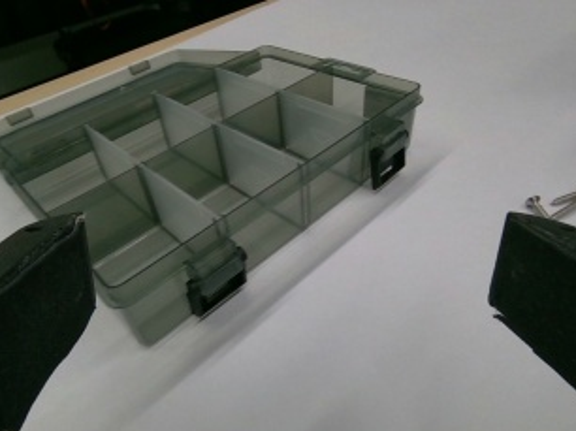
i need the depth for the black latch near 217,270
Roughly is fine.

Approx. 16 cm

